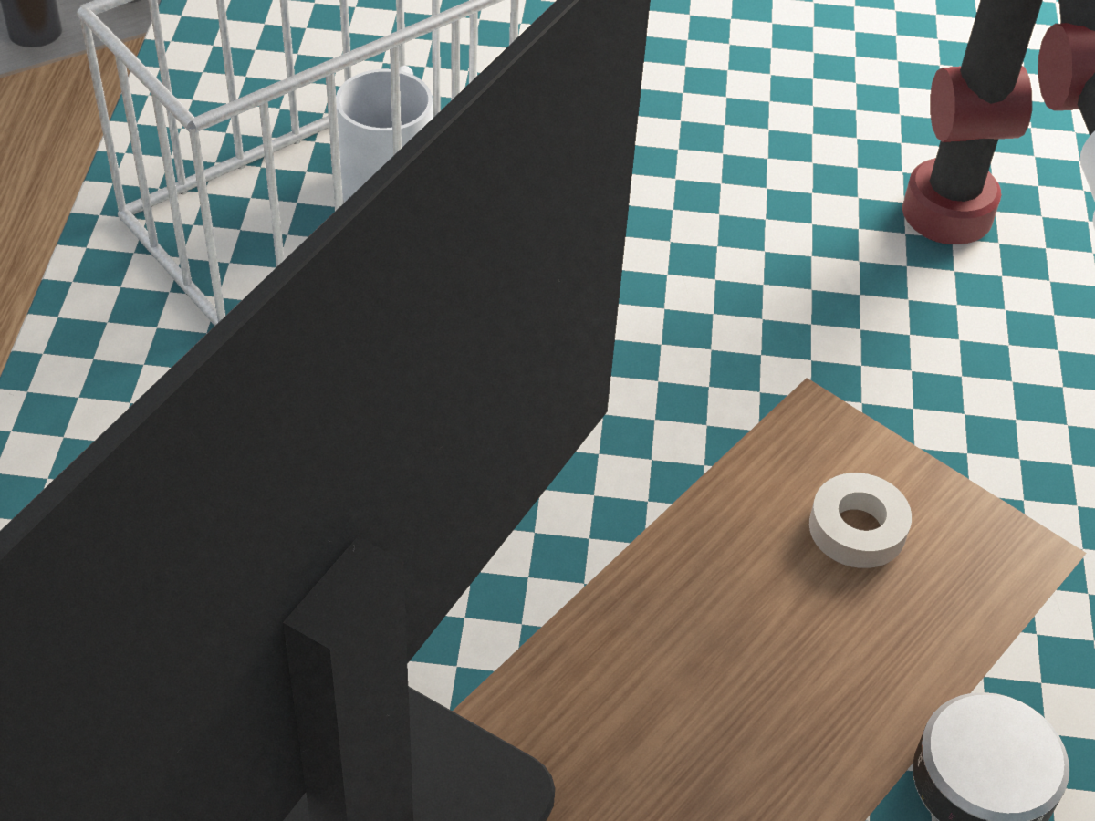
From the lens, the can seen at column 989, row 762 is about 38.7 in away.
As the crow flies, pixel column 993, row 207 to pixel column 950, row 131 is 3.7 in.
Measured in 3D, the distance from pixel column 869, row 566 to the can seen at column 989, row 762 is 6.7 in.
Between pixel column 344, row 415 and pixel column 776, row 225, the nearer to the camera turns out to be pixel column 344, row 415.
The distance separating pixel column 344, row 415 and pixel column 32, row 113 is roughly 83.7 in.
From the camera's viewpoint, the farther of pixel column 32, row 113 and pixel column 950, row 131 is pixel column 32, row 113.
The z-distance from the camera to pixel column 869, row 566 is 43.8 in.
